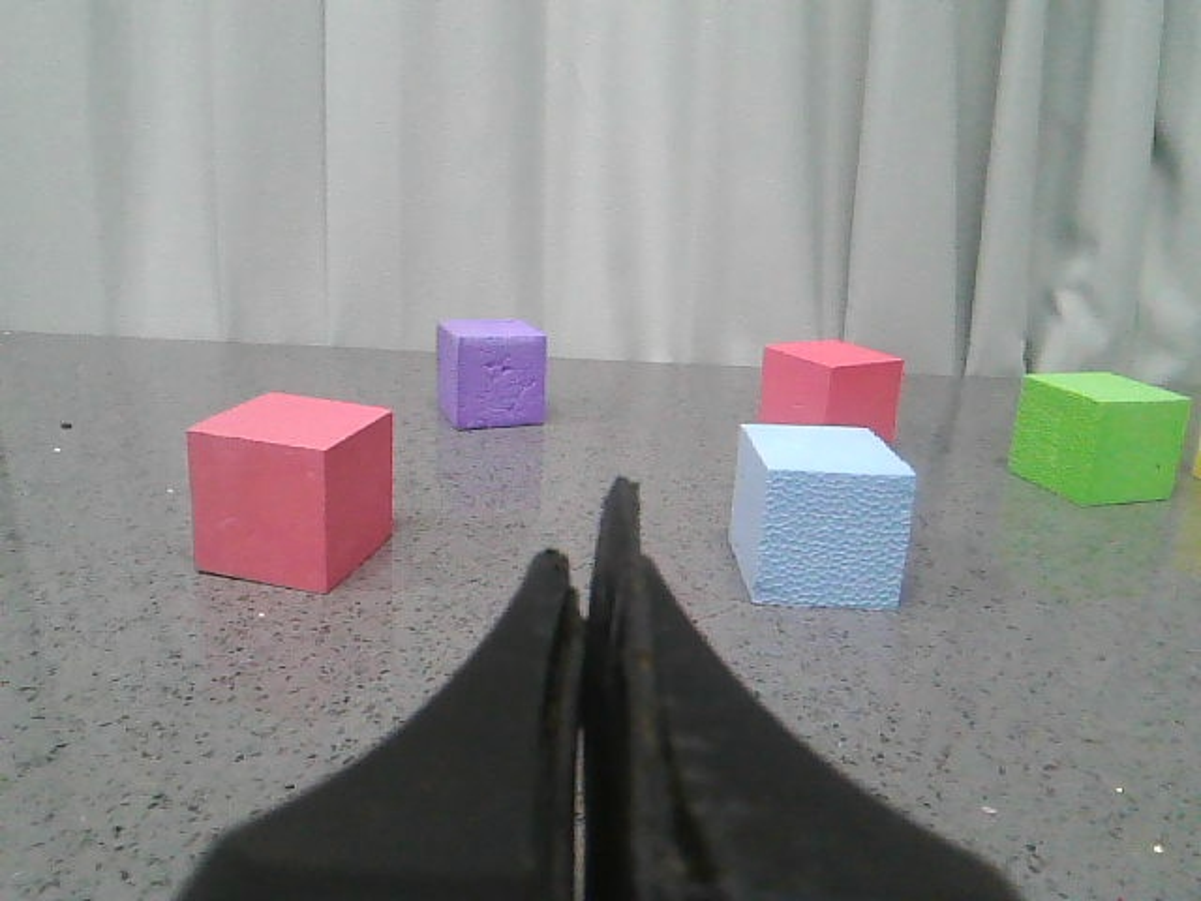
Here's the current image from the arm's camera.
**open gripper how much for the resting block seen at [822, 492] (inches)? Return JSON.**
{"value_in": 3.0}

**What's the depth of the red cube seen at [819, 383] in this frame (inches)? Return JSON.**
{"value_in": 21.4}

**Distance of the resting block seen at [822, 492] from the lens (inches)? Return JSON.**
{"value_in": 14.3}

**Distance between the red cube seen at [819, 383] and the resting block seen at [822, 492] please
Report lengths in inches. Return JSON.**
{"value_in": 7.5}

